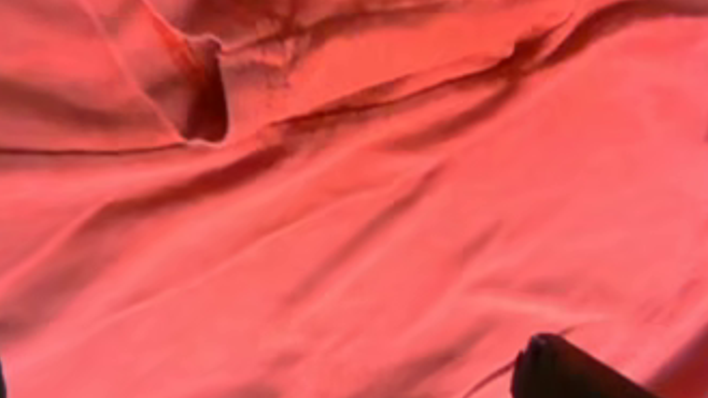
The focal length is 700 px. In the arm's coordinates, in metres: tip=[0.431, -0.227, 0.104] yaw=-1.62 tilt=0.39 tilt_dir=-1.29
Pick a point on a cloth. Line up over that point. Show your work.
Cloth: at (229, 134)
Where the gripper would land: (115, 131)
Gap right in the picture: about 0.029 m
Gap up in the picture: about -0.003 m
Picture right, in the arm's axes = (cos(yaw), sin(yaw)) = (cos(-1.62), sin(-1.62)) = (-0.049, -0.999)
Picture up, in the arm's axes = (-sin(yaw), cos(yaw)) = (0.999, -0.049)
Move = gap right * picture right + gap up * picture up = 0.029 * (-0.049, -0.999) + (-0.003) * (0.999, -0.049) = (-0.004, -0.029) m
Target = tip + move = (0.431, -0.227) + (-0.004, -0.029) = (0.427, -0.256) m
Length of the move = sqrt((-0.004)^2 + (-0.029)^2) = 0.029 m
Lined up already (within 0.02 m)? 0.029 >= 0.02, so no
